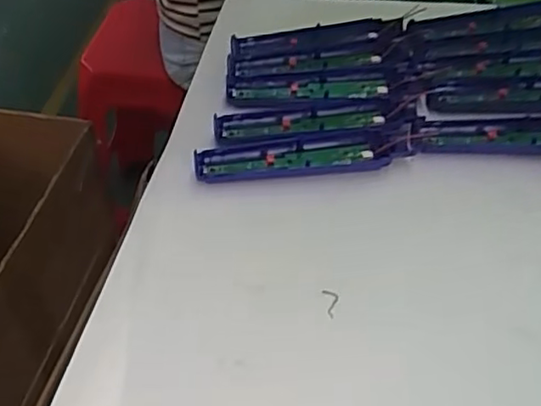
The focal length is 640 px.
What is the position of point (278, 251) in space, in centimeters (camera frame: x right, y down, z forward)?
(0.5, 3.6, 47.8)

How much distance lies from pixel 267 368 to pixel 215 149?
0.200 meters

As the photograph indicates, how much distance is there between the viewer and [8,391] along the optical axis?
794 millimetres

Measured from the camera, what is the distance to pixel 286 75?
62.4 centimetres

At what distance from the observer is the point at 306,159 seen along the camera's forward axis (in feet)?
1.774

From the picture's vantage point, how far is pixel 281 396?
15.37 inches

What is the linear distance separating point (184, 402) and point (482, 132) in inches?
14.10

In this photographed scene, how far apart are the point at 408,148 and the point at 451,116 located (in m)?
0.072

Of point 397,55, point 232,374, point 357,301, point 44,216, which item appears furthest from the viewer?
point 44,216

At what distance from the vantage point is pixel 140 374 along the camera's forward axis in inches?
15.21

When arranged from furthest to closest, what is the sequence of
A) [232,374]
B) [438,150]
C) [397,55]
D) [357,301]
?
[397,55] > [438,150] > [357,301] > [232,374]

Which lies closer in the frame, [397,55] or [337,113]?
[337,113]

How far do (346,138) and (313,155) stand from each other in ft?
0.110

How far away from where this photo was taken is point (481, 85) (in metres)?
0.646

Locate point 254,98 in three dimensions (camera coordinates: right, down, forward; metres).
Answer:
(-0.017, -0.096, 0.604)

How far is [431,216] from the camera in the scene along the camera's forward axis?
19.98 inches

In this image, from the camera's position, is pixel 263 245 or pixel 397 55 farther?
pixel 397 55

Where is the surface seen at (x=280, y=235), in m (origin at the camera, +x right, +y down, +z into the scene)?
(0.006, 0.025, 0.492)

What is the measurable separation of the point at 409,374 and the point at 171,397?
0.486 ft

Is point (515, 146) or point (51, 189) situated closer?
point (515, 146)

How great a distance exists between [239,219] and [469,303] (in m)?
0.170

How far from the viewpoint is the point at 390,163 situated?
54.7 centimetres

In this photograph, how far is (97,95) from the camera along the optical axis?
1212mm
